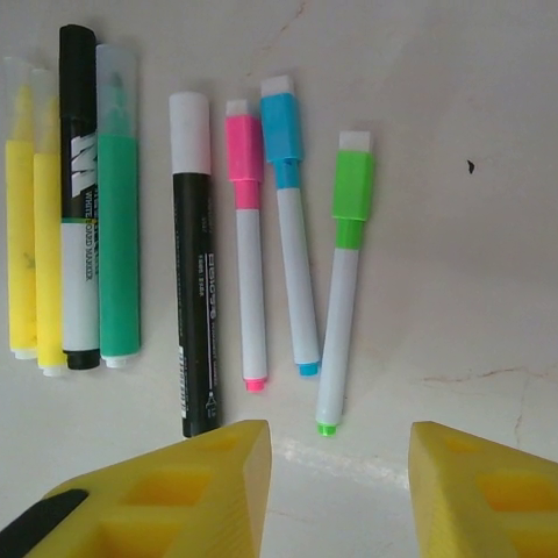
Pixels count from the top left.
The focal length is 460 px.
1. The green cap at pixel (x=355, y=162) is not as close as the pink cap at pixel (x=241, y=127) to which side edge of the photo, left or right?
left
2. Counting objects from the left edge of the photo, would the green cap at pixel (x=355, y=162) be counted before the pink cap at pixel (x=241, y=127)?
no
